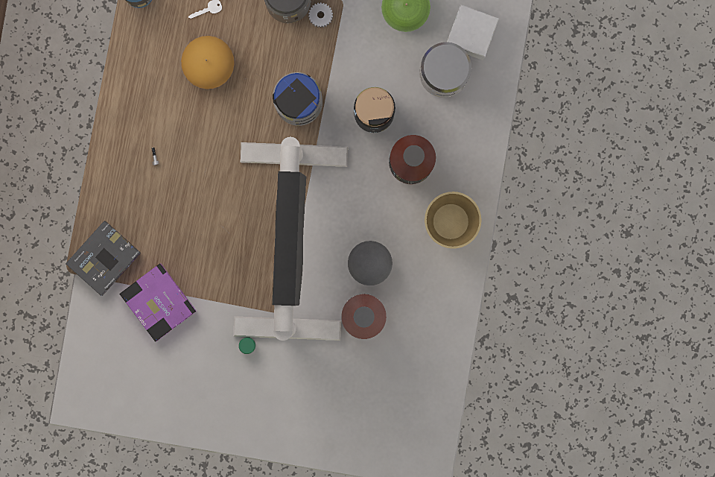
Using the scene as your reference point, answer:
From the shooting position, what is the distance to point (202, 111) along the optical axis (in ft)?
13.011

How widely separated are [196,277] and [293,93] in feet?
1.090

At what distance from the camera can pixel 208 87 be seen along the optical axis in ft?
12.866

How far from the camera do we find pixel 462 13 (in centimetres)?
390.8

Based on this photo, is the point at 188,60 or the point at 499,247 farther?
the point at 499,247

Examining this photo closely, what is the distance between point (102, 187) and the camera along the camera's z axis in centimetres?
396.4

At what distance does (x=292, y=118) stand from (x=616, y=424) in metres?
1.278

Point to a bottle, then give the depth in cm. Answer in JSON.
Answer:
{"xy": [412, 159], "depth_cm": 376.4}

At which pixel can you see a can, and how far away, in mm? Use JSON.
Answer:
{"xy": [445, 69], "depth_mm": 3857}

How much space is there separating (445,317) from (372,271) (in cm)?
14.4

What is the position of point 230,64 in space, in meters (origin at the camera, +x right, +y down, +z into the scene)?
(-0.188, -0.257, 3.913)

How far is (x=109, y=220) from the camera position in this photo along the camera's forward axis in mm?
3963

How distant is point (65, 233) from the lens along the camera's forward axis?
4876 millimetres

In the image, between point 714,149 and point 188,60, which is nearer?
point 188,60

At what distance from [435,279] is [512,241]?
931 millimetres

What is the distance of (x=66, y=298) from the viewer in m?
4.874

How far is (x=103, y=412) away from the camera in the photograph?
3.958 m

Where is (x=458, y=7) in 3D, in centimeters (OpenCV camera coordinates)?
(15.1, -34.7, 396.9)
